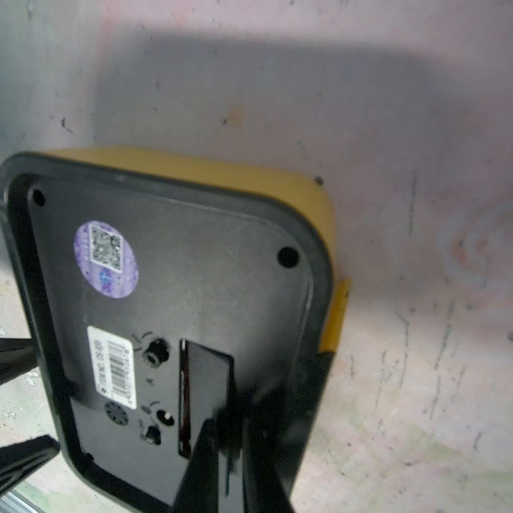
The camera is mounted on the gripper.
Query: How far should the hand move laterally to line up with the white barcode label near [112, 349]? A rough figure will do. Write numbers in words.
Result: Left by forty millimetres.
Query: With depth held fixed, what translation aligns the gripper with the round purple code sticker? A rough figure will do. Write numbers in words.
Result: Left by thirty-six millimetres; up by fifty-two millimetres.
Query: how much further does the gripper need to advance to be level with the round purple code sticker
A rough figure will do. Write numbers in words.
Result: Sixteen millimetres.
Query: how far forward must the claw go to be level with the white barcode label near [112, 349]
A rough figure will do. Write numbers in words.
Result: Sixteen millimetres.
